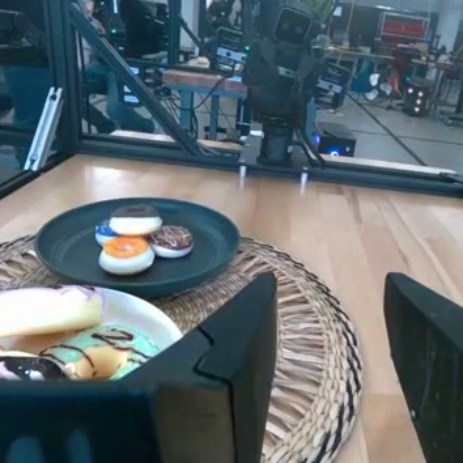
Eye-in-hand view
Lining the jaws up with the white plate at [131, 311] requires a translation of 5.0 inches left and 4.7 inches down.
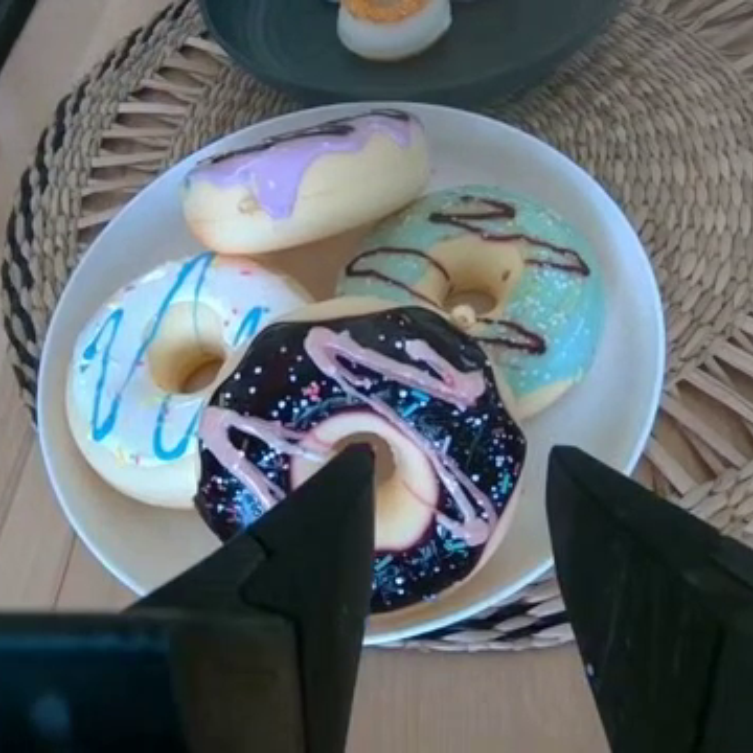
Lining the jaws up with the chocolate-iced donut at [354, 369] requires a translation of 0.8 inches left and 0.2 inches up.
